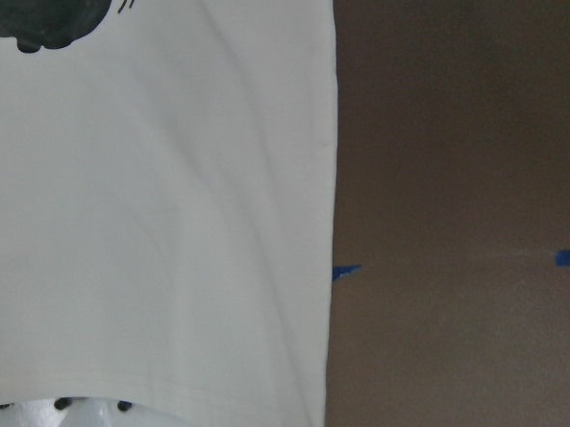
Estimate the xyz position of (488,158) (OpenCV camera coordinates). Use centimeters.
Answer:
(12.4, -3.3, 27.2)

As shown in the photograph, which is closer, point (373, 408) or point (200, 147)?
point (200, 147)

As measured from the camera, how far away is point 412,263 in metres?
0.290

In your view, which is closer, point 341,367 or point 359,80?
point 359,80

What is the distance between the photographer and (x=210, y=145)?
0.900ft

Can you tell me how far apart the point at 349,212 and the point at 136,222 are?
5.73 inches

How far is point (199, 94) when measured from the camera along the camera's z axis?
0.906 feet

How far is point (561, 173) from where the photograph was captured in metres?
0.264

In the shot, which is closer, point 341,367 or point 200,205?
point 200,205

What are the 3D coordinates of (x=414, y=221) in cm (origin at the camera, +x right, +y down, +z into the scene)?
(8.3, 0.5, 28.6)

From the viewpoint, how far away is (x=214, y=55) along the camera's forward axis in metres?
0.270

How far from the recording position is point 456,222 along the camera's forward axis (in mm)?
281

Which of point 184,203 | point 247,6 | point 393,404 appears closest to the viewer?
point 247,6

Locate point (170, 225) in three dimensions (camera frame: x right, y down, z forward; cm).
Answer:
(-7.5, 0.8, 29.1)

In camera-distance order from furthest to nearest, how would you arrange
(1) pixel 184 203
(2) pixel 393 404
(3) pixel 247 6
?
(2) pixel 393 404, (1) pixel 184 203, (3) pixel 247 6

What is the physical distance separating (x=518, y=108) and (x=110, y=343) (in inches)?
12.26

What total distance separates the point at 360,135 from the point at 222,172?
92mm

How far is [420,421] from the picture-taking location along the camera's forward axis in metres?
0.303

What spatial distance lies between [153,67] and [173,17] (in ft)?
0.109

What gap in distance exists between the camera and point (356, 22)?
0.911 feet

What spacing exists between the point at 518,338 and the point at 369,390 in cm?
10.3

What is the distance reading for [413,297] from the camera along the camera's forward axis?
29.3 cm

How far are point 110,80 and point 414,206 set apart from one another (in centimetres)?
21.7
